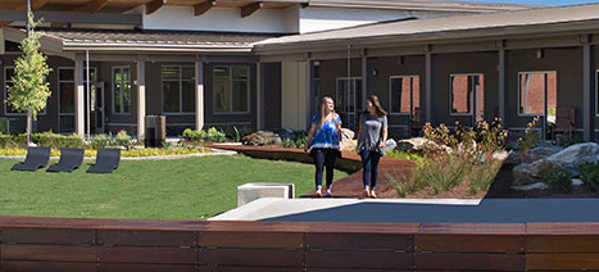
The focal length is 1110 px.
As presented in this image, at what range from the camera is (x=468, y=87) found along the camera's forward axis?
31.5 meters

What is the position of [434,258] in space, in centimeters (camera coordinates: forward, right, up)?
(912, 110, -101)

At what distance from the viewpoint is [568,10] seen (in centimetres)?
2772

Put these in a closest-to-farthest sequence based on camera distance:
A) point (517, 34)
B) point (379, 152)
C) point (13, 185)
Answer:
point (379, 152)
point (13, 185)
point (517, 34)

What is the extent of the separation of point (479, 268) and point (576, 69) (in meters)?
20.0

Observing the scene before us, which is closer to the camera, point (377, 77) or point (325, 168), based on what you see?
point (325, 168)

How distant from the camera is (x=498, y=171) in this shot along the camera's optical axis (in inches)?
715

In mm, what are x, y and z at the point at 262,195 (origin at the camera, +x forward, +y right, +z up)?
(15331, -516, -826)

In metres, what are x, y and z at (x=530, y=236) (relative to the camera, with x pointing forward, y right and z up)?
(9.00, 1.86, -0.81)

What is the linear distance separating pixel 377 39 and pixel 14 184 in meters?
12.9

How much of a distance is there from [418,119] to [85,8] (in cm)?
1257

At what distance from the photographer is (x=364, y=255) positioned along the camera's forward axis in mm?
9238

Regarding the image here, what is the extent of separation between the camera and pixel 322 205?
1454 cm

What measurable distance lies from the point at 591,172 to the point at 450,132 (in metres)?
13.0

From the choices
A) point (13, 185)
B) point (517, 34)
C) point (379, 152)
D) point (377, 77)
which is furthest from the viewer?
point (377, 77)

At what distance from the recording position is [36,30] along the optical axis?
36326mm

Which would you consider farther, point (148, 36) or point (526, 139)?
point (148, 36)

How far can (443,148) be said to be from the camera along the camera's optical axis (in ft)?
62.4

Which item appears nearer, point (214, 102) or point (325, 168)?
point (325, 168)

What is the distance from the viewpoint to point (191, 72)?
119ft

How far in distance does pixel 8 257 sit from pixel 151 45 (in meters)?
22.8

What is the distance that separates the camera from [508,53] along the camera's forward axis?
90.9ft

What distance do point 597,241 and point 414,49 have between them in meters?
21.4
